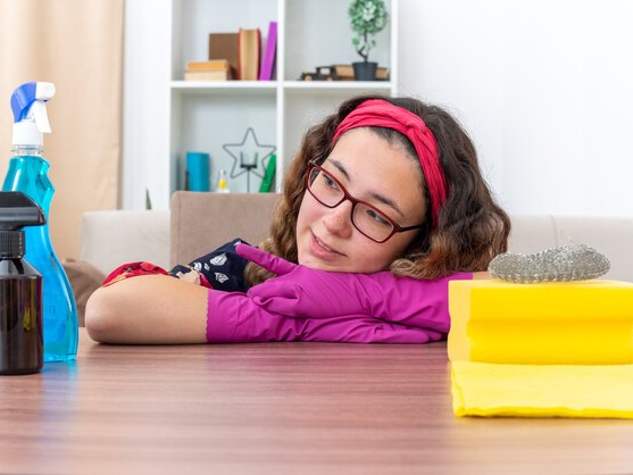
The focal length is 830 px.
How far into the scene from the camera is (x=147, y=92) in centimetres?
380

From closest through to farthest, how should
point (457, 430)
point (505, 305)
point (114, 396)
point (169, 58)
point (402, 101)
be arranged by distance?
point (457, 430)
point (114, 396)
point (505, 305)
point (402, 101)
point (169, 58)

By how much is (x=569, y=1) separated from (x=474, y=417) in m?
3.34

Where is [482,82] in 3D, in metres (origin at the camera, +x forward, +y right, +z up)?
(3.70, 0.74, 0.69)

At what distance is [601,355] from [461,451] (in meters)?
0.37

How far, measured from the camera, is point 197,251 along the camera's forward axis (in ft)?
6.75

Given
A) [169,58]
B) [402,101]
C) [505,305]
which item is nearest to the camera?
[505,305]

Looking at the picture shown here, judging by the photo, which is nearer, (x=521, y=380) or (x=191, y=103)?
(x=521, y=380)

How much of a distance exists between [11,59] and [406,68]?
5.72ft

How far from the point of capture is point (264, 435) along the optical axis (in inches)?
21.3

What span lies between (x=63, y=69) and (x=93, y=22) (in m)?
0.25

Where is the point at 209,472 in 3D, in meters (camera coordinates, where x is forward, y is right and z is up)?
(0.46, -0.06, -0.13)

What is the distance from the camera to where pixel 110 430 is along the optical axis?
55cm

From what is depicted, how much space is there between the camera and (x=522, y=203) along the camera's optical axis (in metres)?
3.69

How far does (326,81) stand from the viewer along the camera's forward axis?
350 centimetres

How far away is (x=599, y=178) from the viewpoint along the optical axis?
11.6ft

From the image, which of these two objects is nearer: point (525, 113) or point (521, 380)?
point (521, 380)

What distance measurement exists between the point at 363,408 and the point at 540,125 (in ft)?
10.6

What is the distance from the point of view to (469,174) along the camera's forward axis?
1.34m

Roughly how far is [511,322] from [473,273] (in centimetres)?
43

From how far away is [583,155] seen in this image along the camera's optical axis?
3581 mm

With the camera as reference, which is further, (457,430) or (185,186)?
(185,186)

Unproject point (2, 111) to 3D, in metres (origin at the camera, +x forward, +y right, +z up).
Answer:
(3.61, -1.38, 0.55)
